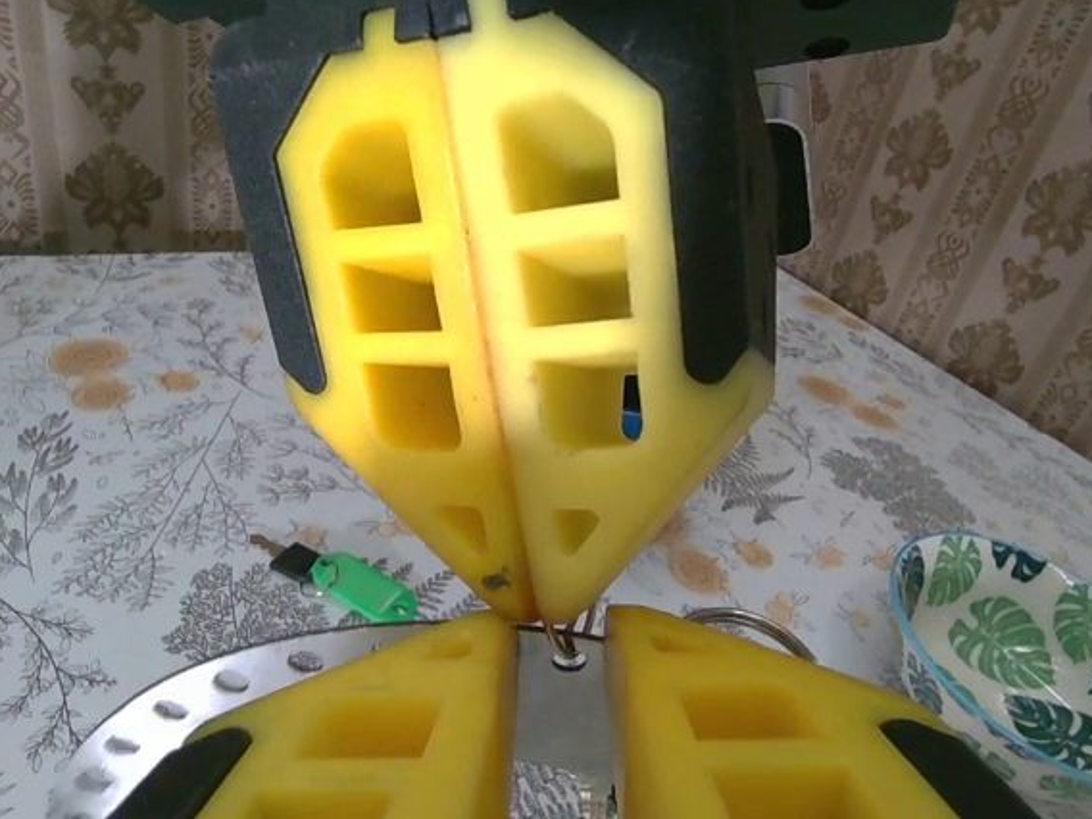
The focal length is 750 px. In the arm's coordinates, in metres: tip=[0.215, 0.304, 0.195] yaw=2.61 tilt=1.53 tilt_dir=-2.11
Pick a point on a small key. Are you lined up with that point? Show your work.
Small key: pixel (345, 579)
Spot straight below the gripper: (563, 643)
Gap right in the picture ≈ -0.057 m
Gap up in the picture ≈ 0.173 m
Picture right, in the arm's axes = (cos(yaw), sin(yaw)) = (cos(2.61), sin(2.61)) = (-0.862, 0.507)
Picture up, in the arm's axes = (-sin(yaw), cos(yaw)) = (-0.507, -0.862)
Move = gap right × picture right + gap up × picture up = -0.057 × (-0.862, 0.507) + 0.173 × (-0.507, -0.862) = (-0.039, -0.178) m
New position = tip + move = (0.215, 0.304) + (-0.039, -0.178) = (0.176, 0.126) m
Length of the move = √((-0.039)² + (-0.178)²) = 0.182 m
Lined up (within 0.02 m)? 0.182 ≥ 0.02, so no
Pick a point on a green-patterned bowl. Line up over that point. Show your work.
Green-patterned bowl: pixel (1023, 654)
Spot straight below the gripper: (563, 643)
Gap right in the picture ≈ 0.251 m
Gap up in the picture ≈ 0.171 m
Picture right, in the arm's axes = (cos(yaw), sin(yaw)) = (cos(2.61), sin(2.61)) = (-0.862, 0.507)
Picture up, in the arm's axes = (-sin(yaw), cos(yaw)) = (-0.507, -0.862)
Move = gap right × picture right + gap up × picture up = 0.251 × (-0.862, 0.507) + 0.171 × (-0.507, -0.862) = (-0.303, -0.020) m
New position = tip + move = (0.215, 0.304) + (-0.303, -0.020) = (-0.088, 0.284) m
Length of the move = √((-0.303)² + (-0.020)²) = 0.304 m
Already lined up (within 0.02 m)? 0.304 ≥ 0.02, so no
